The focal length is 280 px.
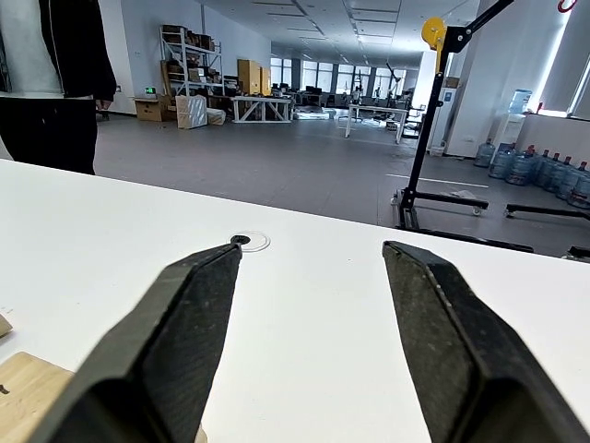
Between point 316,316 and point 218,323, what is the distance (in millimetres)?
209

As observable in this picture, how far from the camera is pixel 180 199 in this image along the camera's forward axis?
1.701 ft

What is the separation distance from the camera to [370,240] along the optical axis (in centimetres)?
42.9

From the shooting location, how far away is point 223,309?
0.087m

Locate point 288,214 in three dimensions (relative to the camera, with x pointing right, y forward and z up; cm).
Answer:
(-2.6, 49.4, 3.7)

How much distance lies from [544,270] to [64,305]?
57.3 cm

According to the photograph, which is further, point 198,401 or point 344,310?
point 344,310

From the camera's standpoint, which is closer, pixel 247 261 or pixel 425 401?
pixel 425 401

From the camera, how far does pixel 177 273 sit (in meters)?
0.069

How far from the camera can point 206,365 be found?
7.3 centimetres

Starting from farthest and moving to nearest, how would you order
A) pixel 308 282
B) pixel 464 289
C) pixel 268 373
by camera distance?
pixel 308 282 → pixel 268 373 → pixel 464 289

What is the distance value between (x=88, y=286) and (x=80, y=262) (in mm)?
55

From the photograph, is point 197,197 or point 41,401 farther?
point 197,197

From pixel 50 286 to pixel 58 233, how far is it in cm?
13.2

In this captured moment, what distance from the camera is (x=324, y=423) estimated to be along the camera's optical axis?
0.622 feet

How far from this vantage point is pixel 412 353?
77 mm

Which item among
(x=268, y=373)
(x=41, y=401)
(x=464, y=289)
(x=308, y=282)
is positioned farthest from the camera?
(x=308, y=282)

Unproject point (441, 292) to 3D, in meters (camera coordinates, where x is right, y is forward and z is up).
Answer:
(0.031, 0.064, -0.013)

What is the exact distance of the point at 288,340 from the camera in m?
0.249

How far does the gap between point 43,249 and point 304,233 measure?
337 mm

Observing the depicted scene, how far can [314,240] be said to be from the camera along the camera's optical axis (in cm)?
41.7

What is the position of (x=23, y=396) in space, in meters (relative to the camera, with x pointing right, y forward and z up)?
(-0.163, 0.159, -0.094)

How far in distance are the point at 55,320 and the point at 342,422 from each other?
26.0cm
